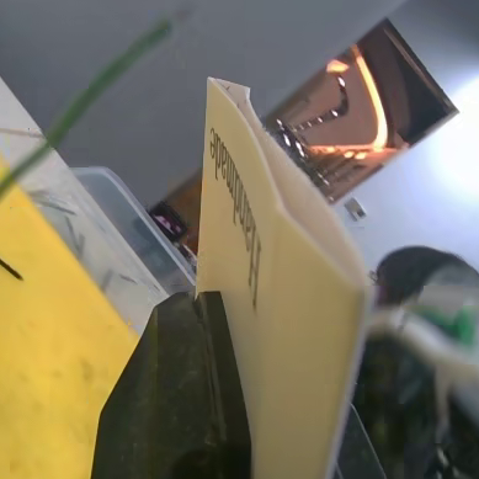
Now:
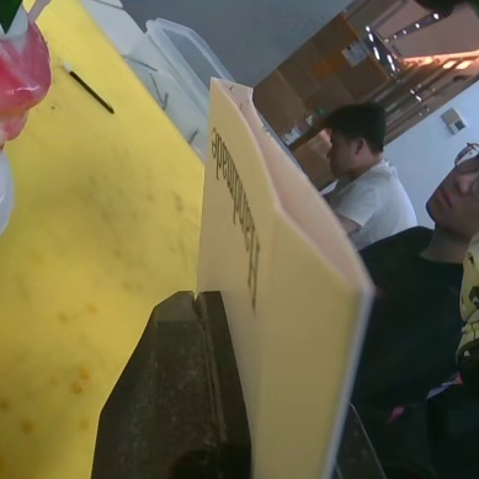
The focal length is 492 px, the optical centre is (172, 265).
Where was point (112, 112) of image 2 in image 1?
[20, 278]
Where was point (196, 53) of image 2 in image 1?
[110, 192]
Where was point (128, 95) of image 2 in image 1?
[39, 250]
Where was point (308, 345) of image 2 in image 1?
on the gripper
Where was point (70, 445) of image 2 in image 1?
out of view
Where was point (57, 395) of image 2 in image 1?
out of view
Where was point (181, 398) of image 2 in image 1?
on the gripper
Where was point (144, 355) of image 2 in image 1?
on the gripper
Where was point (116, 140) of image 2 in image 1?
[22, 313]
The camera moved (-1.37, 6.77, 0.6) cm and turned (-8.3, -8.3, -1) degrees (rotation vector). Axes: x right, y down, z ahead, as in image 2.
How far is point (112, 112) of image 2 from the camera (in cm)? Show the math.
Same point in image 1: (20, 278)
Lens distortion: small
With the camera's turn undone = (20, 278) rotated by (8.3, 8.3, 1) degrees = (95, 205)
Parallax in y = 205 - 112 = 93 px
Pixels from centre = 205 - 265 = -60 px
Depth = (focal length × move down - pixels from centre × move ahead) / parallax = (492 × 6.77 - (-60) × 0.6) / 93 = (3330.84 - (-36)) / 93 = 3366.84 / 93 = 36.2 cm
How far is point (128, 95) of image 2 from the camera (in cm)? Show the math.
Same point in image 1: (39, 250)
Lens distortion: small
With the camera's turn undone = (39, 250) rotated by (8.3, 8.3, 1) degrees = (113, 177)
Parallax in y = 177 - 95 = 82 px
Pixels from centre = 177 - 265 = -88 px
Depth = (focal length × move down - pixels from centre × move ahead) / parallax = (492 × 6.77 - (-88) × 0.6) / 82 = (3330.84 - (-52.8)) / 82 = 3383.64 / 82 = 41.3 cm
